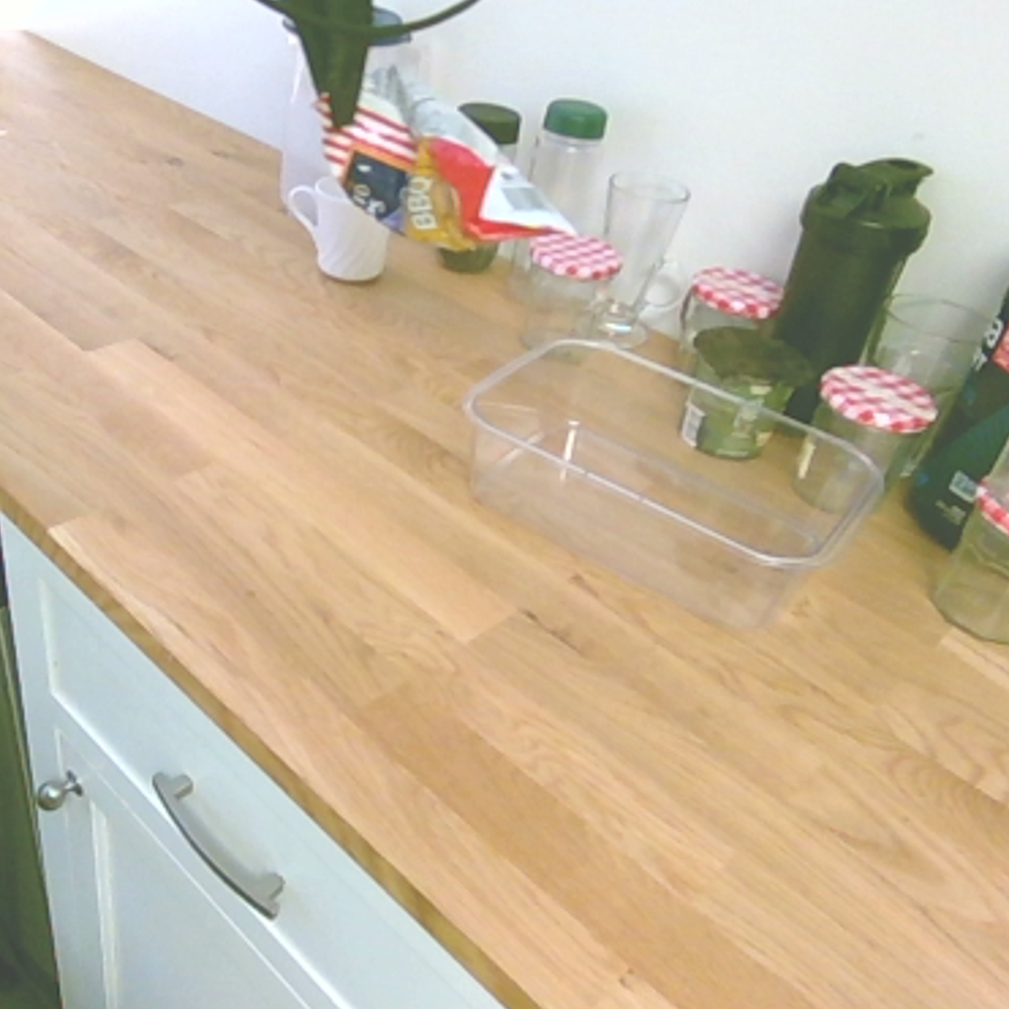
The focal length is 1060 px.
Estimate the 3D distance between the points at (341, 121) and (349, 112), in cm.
0.7
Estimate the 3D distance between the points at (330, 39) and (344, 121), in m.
0.050
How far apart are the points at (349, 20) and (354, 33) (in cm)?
1.1
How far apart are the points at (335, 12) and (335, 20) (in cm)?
0.5
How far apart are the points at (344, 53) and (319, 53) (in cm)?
1.9
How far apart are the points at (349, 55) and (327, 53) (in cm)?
1.3
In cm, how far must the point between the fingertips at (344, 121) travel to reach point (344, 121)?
1.2
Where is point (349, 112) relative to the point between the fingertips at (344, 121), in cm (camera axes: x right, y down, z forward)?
0.3, 0.0, -1.2
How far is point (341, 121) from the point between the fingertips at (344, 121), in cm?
1.4
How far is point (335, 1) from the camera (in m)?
0.594
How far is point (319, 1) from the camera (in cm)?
60.3
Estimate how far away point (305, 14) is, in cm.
61.7
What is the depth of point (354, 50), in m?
0.620
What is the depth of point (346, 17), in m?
0.599
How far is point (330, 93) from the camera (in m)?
0.639
